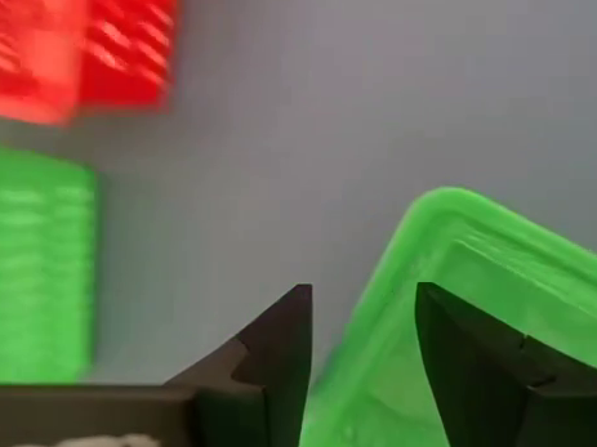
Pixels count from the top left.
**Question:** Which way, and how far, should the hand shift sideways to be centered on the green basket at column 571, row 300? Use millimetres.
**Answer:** 65 millimetres right

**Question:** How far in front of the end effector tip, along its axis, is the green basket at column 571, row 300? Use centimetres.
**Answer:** about 1.6 centimetres

